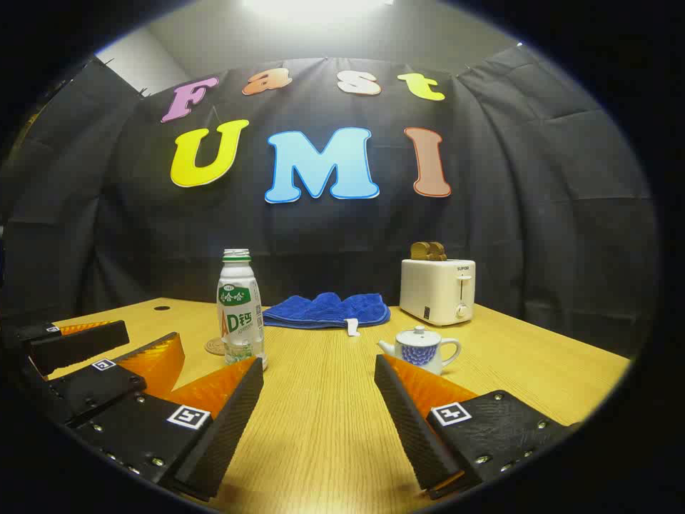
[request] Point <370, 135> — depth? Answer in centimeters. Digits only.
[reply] 58.8
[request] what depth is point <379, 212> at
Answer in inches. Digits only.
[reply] 24.5
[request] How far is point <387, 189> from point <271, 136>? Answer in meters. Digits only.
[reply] 0.377
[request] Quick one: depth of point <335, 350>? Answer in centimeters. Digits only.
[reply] 32.7
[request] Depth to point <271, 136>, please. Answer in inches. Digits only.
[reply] 21.6
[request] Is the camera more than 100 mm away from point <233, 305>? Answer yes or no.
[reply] Yes
